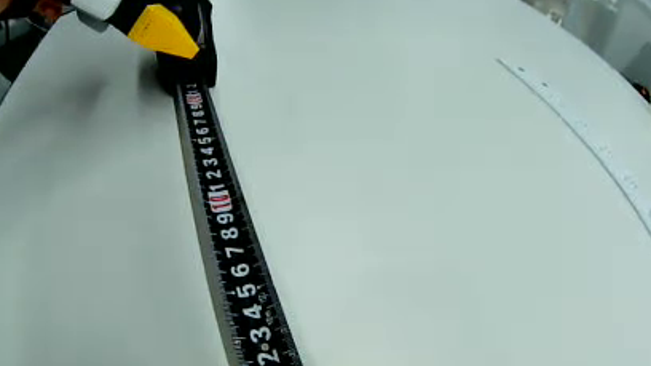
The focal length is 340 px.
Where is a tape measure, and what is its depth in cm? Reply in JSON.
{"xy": [265, 355], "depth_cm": 11.7}
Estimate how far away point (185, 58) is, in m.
0.22
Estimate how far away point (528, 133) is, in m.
0.23
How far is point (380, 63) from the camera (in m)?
0.28
